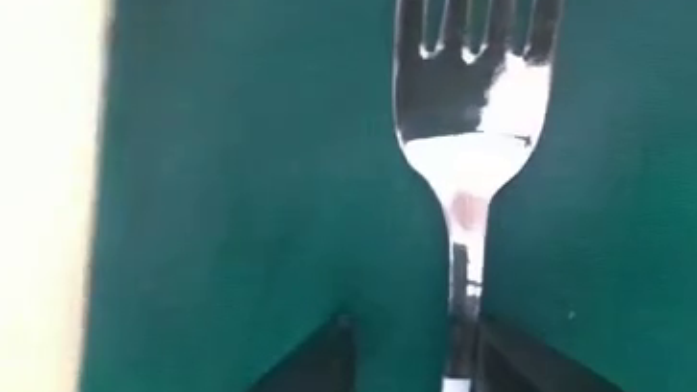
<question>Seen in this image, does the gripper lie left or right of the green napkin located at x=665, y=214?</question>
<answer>Left.</answer>
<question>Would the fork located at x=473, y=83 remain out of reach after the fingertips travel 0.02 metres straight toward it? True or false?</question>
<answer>True.</answer>
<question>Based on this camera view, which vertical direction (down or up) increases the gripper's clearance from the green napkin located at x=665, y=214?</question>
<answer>Down.</answer>
